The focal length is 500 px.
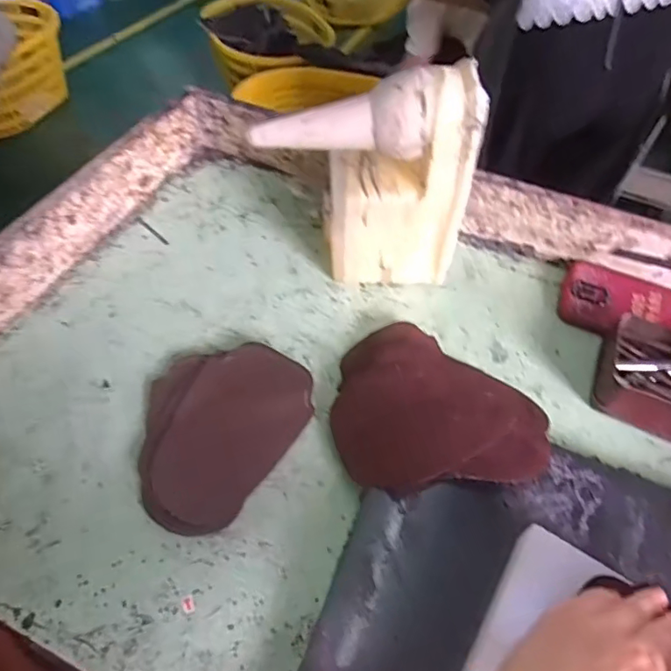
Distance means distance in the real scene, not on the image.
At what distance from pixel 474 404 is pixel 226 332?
239mm

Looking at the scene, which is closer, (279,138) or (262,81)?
(279,138)

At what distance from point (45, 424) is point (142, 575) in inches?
6.18

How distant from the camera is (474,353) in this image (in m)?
0.495

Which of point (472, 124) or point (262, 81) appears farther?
point (262, 81)

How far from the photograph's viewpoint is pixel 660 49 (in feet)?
2.490

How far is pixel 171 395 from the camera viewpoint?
433mm

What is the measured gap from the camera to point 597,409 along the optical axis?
45.8 cm

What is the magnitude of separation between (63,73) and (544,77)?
6.565 feet

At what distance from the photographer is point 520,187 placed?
52.2 centimetres

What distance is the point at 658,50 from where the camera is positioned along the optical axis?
29.80 inches

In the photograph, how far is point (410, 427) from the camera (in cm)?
40.1

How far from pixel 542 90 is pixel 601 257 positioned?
15.17 inches

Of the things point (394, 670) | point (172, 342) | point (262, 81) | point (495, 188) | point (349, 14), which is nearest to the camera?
point (394, 670)

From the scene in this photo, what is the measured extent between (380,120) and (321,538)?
13.11 inches

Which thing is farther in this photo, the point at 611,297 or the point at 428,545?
the point at 611,297

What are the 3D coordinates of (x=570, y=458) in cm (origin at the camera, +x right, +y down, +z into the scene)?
(19.0, 9.9, 40.6)

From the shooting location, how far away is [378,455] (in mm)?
396

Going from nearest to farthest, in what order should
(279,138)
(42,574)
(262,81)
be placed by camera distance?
(42,574) < (279,138) < (262,81)

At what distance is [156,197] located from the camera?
1.959ft

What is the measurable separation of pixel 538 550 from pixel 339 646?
14.5 centimetres

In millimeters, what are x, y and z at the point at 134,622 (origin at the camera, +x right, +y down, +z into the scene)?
(-138, 197, 346)

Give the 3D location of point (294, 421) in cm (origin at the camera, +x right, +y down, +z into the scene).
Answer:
(-3.5, 7.4, 43.0)
